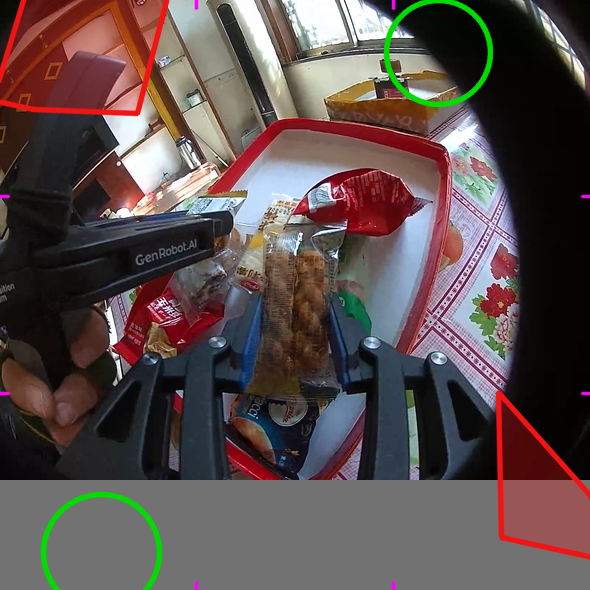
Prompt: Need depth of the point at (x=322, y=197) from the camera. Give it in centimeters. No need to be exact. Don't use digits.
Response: Twelve centimetres

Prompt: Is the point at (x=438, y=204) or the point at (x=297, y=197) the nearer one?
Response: The point at (x=438, y=204)

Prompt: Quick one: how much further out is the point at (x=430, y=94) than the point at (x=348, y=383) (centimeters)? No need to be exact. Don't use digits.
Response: Twenty-six centimetres

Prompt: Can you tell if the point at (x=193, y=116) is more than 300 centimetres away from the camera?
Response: Nope

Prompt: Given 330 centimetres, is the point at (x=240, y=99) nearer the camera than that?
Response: Yep

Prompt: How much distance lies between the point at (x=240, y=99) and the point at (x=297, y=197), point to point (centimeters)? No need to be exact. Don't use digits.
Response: Two hundred three centimetres

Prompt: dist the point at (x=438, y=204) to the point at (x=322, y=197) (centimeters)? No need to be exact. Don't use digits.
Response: Eleven centimetres

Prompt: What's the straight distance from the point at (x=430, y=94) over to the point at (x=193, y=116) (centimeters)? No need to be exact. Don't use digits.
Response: One hundred eighty-four centimetres

